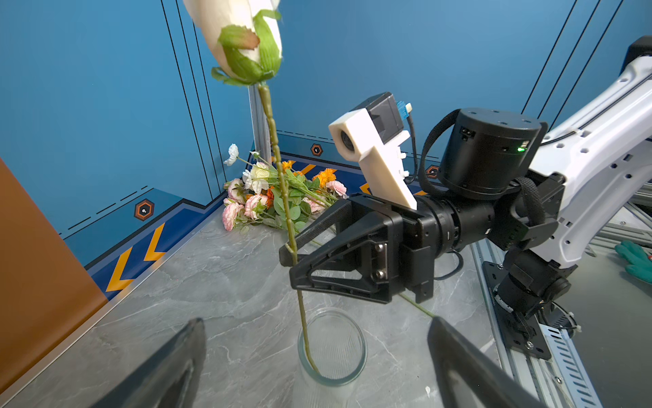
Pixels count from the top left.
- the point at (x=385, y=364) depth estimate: 387 mm
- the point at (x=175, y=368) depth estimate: 73 mm
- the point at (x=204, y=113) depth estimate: 618 mm
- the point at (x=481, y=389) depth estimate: 67 mm
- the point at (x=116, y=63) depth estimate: 411 mm
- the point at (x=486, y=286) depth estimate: 520 mm
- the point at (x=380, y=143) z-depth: 171 mm
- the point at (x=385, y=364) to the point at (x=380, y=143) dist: 377 mm
